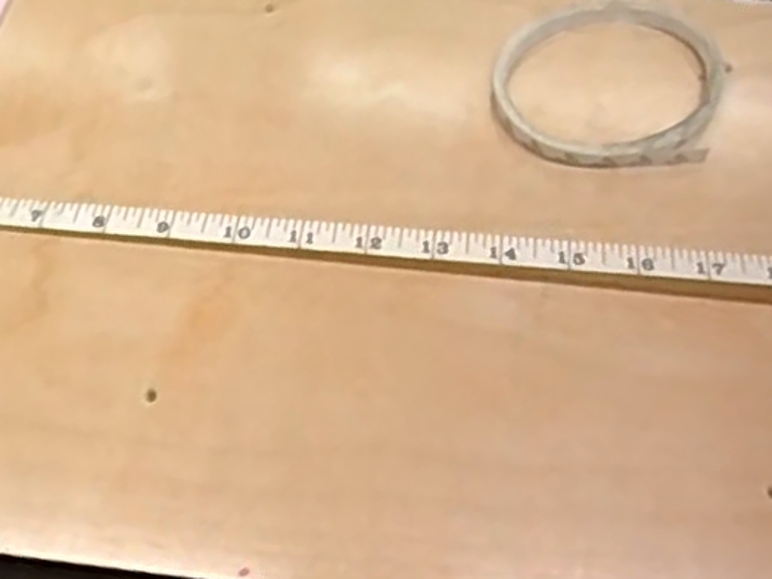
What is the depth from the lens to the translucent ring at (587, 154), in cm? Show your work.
Edge pixels: (490, 83), (726, 83)
Actual size across the view ≈ 10.3 cm
Apparent size = 726 - 490 = 236 px
Focal length ≈ 940 px
Distance from the camera = focal length * actual size / apparent size = 940 * 10.3 / 236 = 41.0 cm
